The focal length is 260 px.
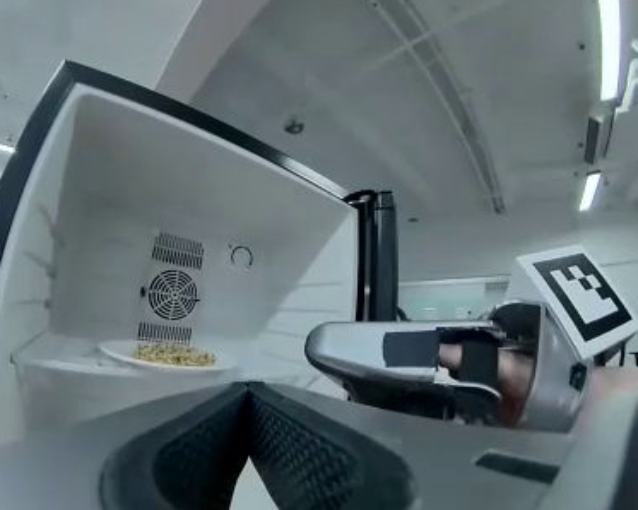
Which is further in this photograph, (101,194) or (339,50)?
(339,50)

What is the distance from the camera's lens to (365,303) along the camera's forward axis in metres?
0.35

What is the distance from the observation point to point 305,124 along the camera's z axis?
121.16 inches

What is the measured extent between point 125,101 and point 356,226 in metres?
0.32

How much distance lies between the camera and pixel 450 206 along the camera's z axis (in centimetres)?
498.3

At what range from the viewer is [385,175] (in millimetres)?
4114

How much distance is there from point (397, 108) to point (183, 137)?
330.5 cm

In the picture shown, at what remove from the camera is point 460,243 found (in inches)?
219.76

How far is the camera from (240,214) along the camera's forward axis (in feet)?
1.24

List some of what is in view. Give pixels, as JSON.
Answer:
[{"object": "plate", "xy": [161, 356]}]

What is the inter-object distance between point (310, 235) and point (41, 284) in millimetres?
368

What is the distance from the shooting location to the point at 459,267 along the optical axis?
18.603ft

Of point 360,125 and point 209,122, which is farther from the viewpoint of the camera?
point 360,125

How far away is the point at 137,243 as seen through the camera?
32.3 centimetres

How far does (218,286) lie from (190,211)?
0.14 metres

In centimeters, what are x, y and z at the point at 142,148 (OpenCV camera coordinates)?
(-17.1, -11.3, 20.8)

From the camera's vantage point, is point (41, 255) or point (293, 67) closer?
point (41, 255)

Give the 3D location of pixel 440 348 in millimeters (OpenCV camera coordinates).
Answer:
(60, 44, 122)
